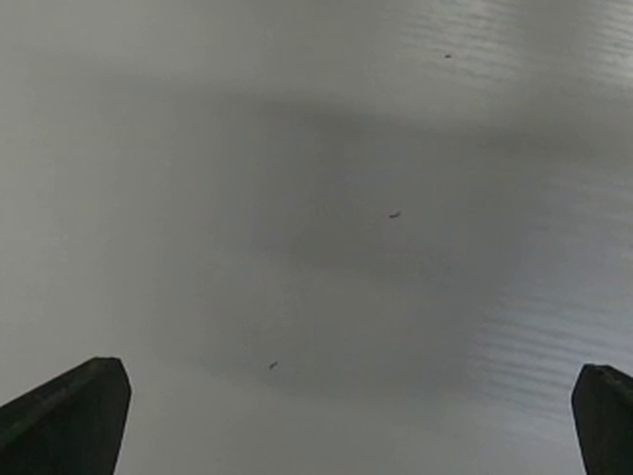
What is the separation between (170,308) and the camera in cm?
25.7

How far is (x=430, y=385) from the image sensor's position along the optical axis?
0.239m

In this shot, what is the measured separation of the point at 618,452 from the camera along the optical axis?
0.120m

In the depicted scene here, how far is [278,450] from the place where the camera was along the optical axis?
0.262 meters

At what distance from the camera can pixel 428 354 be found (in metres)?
0.236

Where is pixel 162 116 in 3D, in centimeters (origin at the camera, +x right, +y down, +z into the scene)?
(-4.7, -3.7, 23.8)

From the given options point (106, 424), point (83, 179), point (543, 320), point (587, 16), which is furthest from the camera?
point (83, 179)

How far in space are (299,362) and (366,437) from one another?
0.034 m

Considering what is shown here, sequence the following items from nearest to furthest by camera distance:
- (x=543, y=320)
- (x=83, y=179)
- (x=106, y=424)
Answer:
(x=106, y=424) → (x=543, y=320) → (x=83, y=179)

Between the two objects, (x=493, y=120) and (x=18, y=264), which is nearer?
(x=493, y=120)

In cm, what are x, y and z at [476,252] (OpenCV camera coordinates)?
(4.7, 0.5, 22.3)

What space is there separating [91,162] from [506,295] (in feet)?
0.455

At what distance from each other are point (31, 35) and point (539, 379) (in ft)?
0.625

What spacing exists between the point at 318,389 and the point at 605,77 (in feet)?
0.429

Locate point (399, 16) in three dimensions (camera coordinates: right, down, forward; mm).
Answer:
(23, -61, 210)

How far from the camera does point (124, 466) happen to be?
11.14 inches

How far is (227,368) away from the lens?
0.846 ft

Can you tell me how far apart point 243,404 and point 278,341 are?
29 millimetres

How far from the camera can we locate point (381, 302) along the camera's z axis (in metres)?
0.235

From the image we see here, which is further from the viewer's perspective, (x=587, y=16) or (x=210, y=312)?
(x=210, y=312)

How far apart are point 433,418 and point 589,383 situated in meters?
0.110

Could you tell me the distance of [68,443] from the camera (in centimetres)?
12.1
